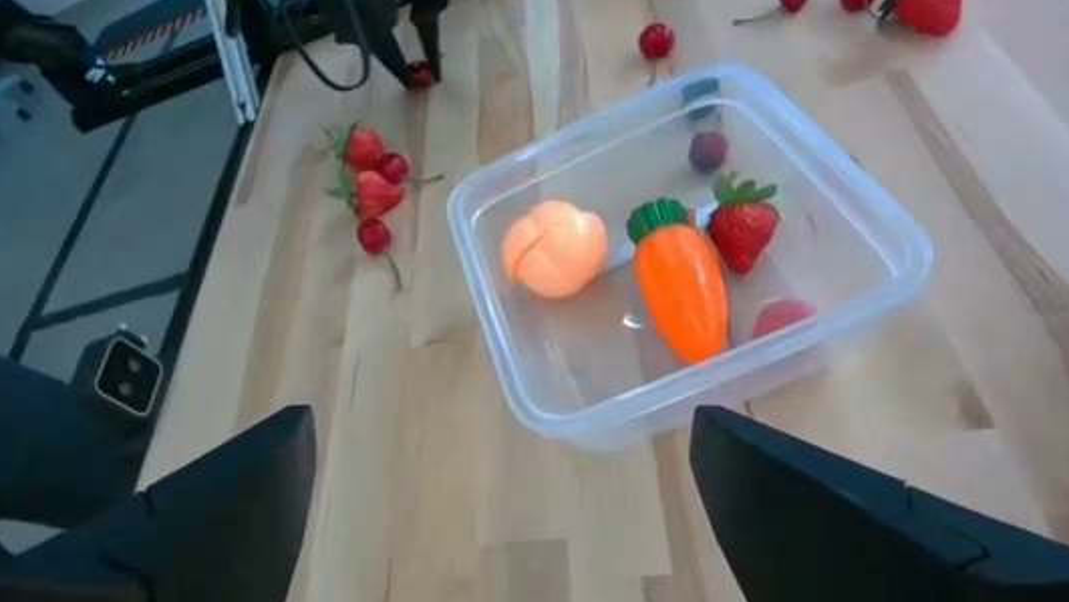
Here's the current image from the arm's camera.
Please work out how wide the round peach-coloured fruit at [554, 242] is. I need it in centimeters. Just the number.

5.0

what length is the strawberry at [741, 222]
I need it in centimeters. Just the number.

4.6

